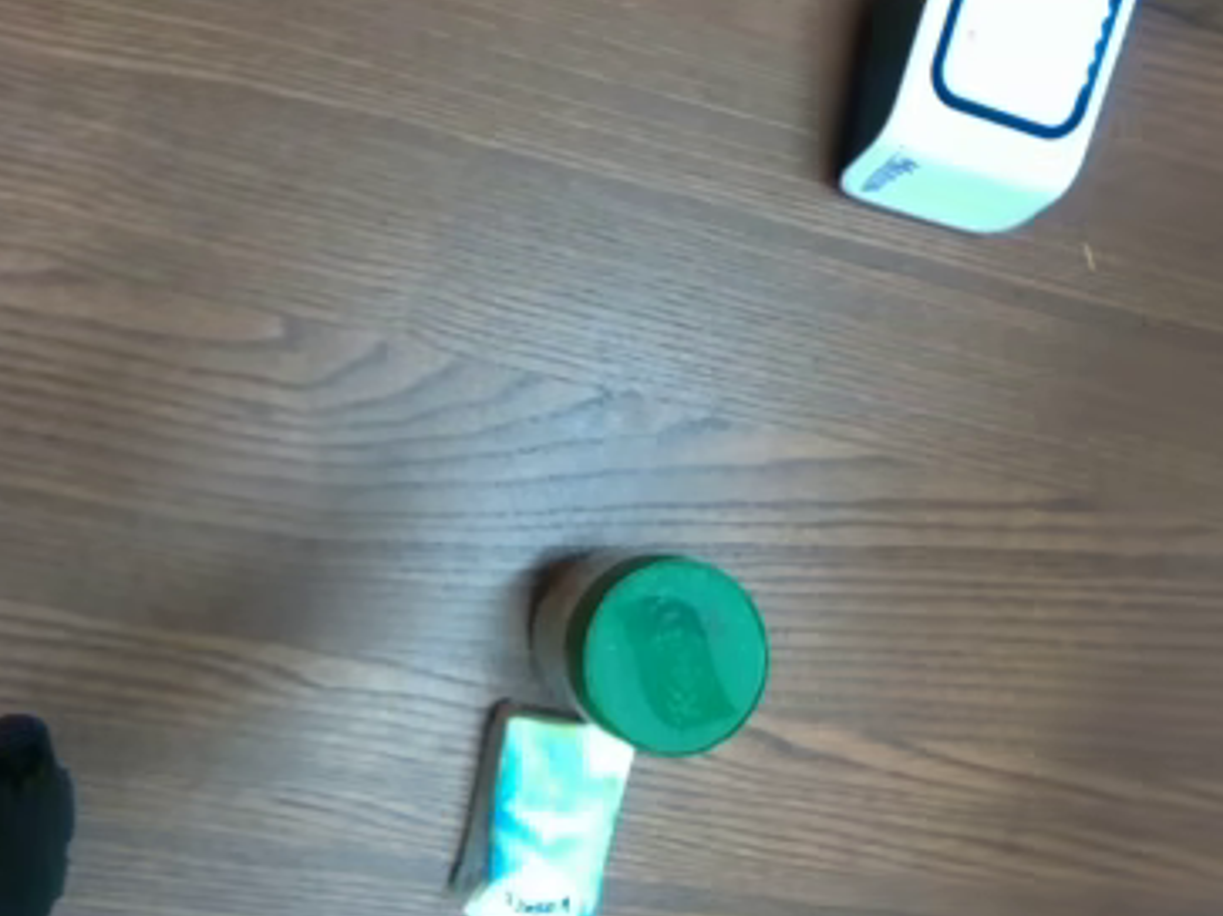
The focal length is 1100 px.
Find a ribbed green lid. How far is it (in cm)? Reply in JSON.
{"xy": [665, 644], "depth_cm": 36.6}
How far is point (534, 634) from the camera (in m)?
0.44
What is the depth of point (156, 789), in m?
0.40
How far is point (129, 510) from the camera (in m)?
0.41
